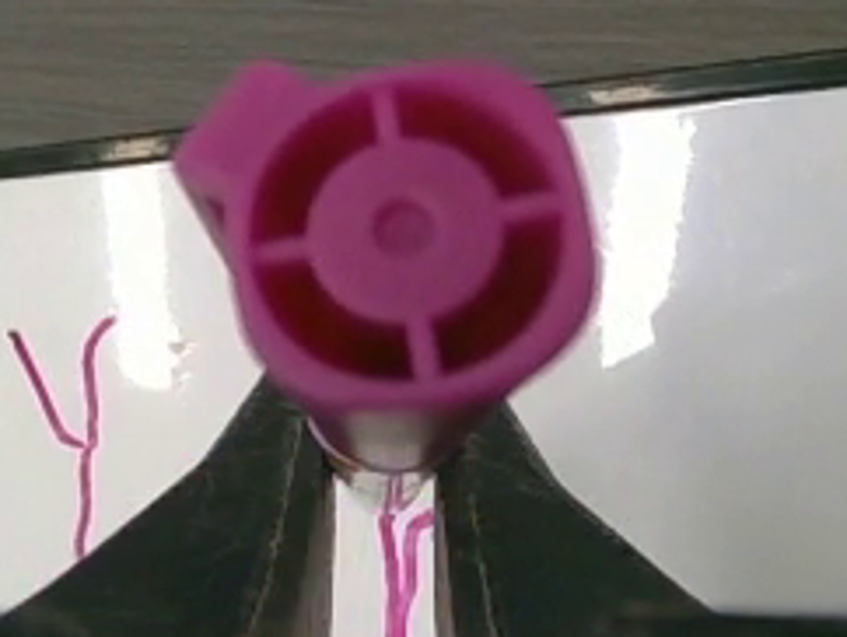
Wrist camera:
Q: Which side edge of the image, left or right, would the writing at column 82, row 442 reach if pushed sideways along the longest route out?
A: Right.
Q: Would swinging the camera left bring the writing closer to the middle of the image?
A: Yes.
